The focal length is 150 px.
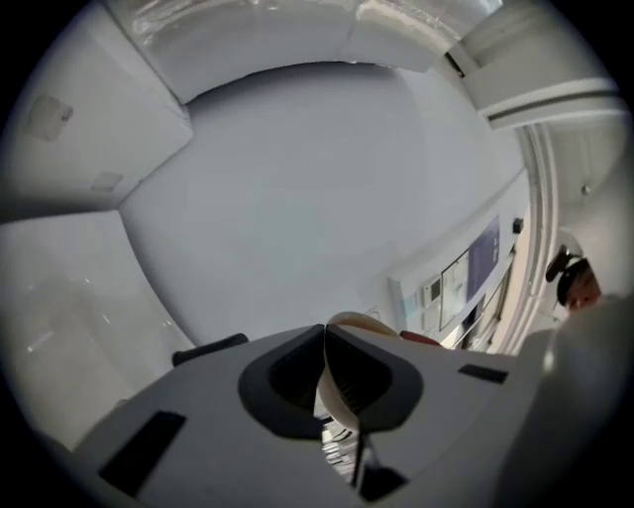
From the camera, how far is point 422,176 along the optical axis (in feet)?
1.262

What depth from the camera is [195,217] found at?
10.00 inches

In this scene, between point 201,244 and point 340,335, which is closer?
point 340,335

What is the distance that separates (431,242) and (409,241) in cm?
11.0

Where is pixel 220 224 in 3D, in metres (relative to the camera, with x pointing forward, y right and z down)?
(0.272, -0.206, -0.056)

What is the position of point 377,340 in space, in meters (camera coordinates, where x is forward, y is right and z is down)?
(0.081, 0.035, 0.055)

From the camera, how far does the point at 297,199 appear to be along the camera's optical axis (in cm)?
30.8

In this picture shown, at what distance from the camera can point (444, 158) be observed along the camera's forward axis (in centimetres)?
39.8

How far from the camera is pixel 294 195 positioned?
30.5 cm

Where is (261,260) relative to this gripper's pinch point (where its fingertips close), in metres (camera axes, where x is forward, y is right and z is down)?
(0.199, -0.136, -0.035)

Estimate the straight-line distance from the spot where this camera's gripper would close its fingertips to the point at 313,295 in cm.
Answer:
25.5

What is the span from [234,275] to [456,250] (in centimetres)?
68.8

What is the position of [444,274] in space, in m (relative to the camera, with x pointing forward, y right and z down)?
(0.424, 0.425, 0.077)

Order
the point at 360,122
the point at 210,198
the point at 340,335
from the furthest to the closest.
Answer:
the point at 360,122
the point at 210,198
the point at 340,335

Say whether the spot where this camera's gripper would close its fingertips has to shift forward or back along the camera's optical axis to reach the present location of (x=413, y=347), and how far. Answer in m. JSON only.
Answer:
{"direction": "back", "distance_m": 0.046}

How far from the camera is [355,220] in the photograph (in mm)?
354

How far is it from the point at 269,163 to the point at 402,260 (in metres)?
0.434

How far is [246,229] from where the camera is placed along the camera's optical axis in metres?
0.290

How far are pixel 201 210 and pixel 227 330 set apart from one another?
285 mm

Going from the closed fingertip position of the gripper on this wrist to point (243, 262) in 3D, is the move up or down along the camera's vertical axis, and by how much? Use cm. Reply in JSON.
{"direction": "up", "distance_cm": 3.1}

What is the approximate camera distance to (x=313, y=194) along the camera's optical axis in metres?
0.315

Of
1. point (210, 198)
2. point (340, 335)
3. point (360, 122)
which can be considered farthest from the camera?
point (360, 122)

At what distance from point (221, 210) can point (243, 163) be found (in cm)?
10.8

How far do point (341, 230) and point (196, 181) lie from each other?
33.8 centimetres

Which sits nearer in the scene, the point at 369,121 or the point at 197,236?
the point at 197,236

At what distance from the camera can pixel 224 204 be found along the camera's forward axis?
26.8 cm

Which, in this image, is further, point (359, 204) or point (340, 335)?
point (359, 204)
